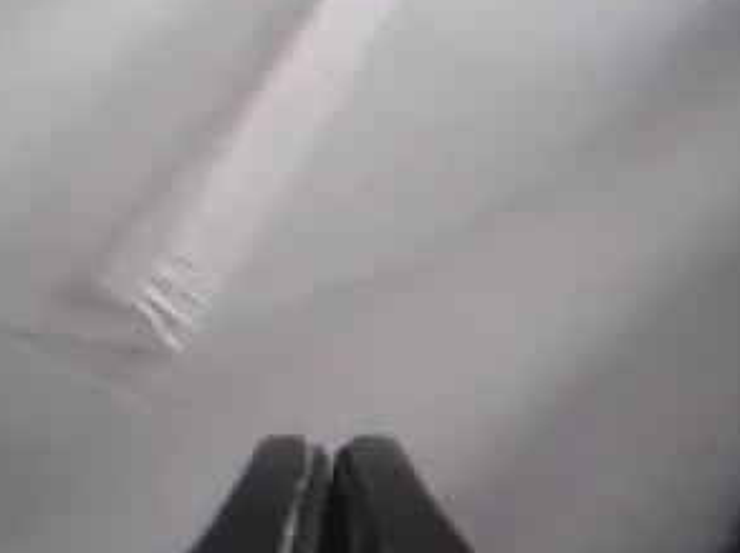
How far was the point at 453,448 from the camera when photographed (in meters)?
1.14

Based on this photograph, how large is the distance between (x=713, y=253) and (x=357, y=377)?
0.34 meters

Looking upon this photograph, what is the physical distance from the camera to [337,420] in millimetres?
1135

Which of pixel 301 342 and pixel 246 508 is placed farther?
pixel 301 342

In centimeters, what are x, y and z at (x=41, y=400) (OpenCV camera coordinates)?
(-29.3, 11.1, 110.4)

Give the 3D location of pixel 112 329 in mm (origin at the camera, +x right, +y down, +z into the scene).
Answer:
(-231, 48, 1105)

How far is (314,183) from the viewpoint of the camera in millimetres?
1112

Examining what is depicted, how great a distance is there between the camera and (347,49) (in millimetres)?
1099

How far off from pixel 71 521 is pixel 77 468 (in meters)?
0.05

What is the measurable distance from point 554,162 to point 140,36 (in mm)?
386

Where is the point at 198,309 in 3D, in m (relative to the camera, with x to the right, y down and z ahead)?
(-0.154, 0.029, 1.108)

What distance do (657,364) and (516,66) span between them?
0.982 feet

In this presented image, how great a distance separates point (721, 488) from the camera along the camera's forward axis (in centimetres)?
115.2

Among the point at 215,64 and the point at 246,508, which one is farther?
the point at 215,64

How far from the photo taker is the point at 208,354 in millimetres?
1120

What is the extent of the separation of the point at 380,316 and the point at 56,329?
290 mm

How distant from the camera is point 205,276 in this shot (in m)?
1.11

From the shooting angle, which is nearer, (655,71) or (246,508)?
(246,508)

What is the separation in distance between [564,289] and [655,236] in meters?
0.10

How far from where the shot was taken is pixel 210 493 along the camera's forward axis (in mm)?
1129

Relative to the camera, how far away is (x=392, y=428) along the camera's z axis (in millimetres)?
1139
